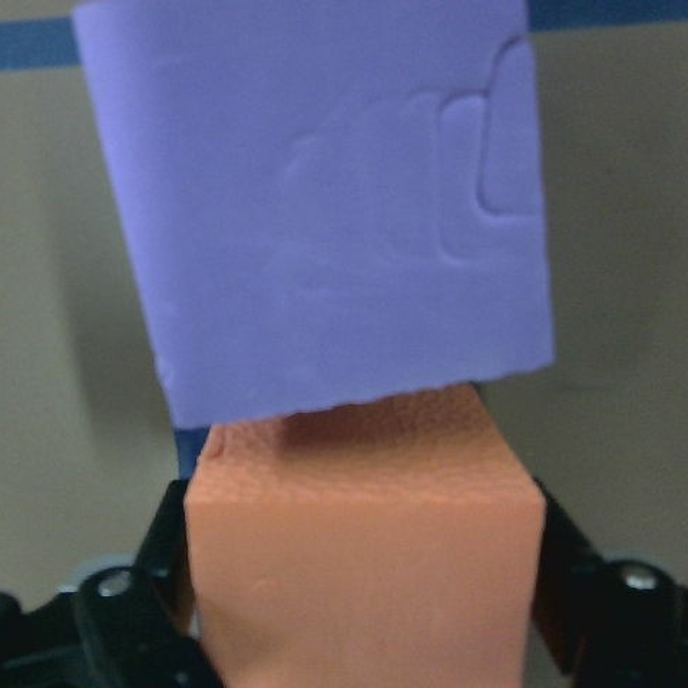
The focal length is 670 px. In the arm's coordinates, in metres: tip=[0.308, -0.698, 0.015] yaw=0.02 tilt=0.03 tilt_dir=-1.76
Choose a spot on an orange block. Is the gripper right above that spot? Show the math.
Orange block: at (360, 575)
Spot straight below the gripper: (355, 504)
Offset right in the image ≈ -0.002 m
Offset up in the image ≈ 0.012 m, after correcting for the viewing angle (in raw pixels, the point is below the landing spot)
Image right, in the arm's axes = (cos(yaw), sin(yaw)) = (cos(0.02), sin(0.02)) = (1.000, 0.020)
Image up, in the arm's axes = (-sin(yaw), cos(yaw)) = (-0.020, 1.000)
Move = offset right × image right + offset up × image up = -0.002 × (1.000, 0.020) + 0.012 × (-0.020, 1.000) = (-0.002, 0.012) m
New position = tip + move = (0.308, -0.698) + (-0.002, 0.012) = (0.306, -0.686) m
Distance to move = √((-0.002)² + 0.012²) = 0.012 m
Lined up (within 0.02 m)? 0.012 < 0.02, so yes
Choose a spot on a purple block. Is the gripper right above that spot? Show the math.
Purple block: at (317, 215)
Spot straight below the gripper: (355, 504)
Offset right in the image ≈ -0.008 m
Offset up in the image ≈ 0.070 m
Image right, in the arm's axes = (cos(yaw), sin(yaw)) = (cos(0.02), sin(0.02)) = (1.000, 0.020)
Image up, in the arm's axes = (-sin(yaw), cos(yaw)) = (-0.020, 1.000)
Move = offset right × image right + offset up × image up = -0.008 × (1.000, 0.020) + 0.070 × (-0.020, 1.000) = (-0.009, 0.070) m
New position = tip + move = (0.308, -0.698) + (-0.009, 0.070) = (0.299, -0.628) m
Distance to move = √((-0.009)² + 0.070²) = 0.071 m
Lined up (within 0.02 m)? 0.071 ≥ 0.02, so no
